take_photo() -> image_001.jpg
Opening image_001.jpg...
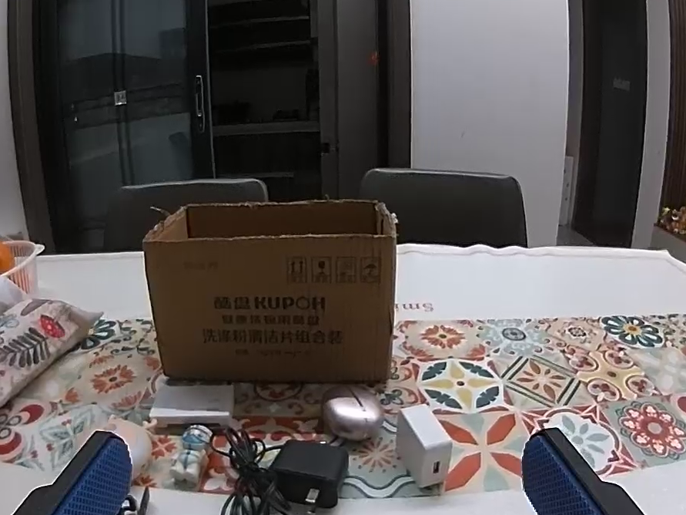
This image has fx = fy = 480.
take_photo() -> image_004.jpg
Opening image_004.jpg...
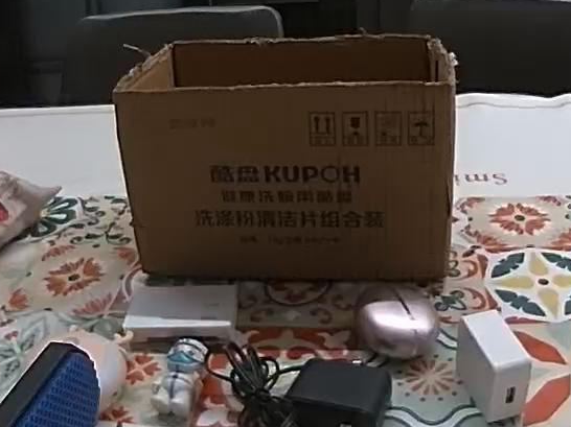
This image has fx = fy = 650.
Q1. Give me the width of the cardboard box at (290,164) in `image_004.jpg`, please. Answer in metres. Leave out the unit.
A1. 0.23

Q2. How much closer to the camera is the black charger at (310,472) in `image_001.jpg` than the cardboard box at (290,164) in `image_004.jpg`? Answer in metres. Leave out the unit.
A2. 0.11

